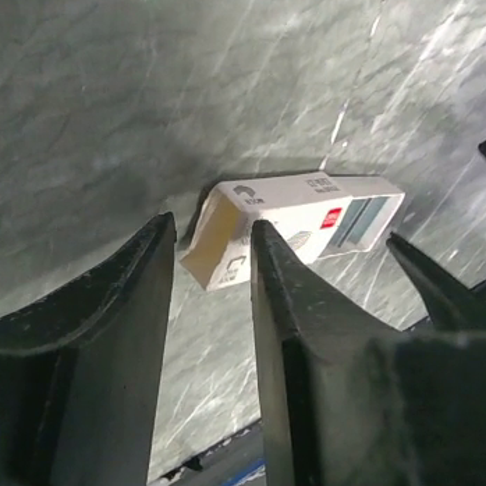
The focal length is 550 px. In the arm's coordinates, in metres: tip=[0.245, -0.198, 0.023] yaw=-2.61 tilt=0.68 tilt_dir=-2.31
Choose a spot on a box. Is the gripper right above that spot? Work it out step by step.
Box: pixel (326, 216)
Spot straight below the gripper: (182, 198)
Offset right in the picture ~ 0.043 m
Offset up in the picture ~ -0.020 m
Picture right, in the arm's axes = (cos(yaw), sin(yaw)) = (cos(-2.61), sin(-2.61)) = (-0.862, -0.507)
Picture up, in the arm's axes = (-sin(yaw), cos(yaw)) = (0.507, -0.862)
Move = offset right * picture right + offset up * picture up = 0.043 * (-0.862, -0.507) + (-0.020) * (0.507, -0.862) = (-0.047, -0.005) m
New position = tip + move = (0.245, -0.198) + (-0.047, -0.005) = (0.198, -0.203) m
Length of the move = sqrt((-0.047)**2 + (-0.005)**2) = 0.047 m
Lined up (within 0.02 m)? 0.047 >= 0.02, so no
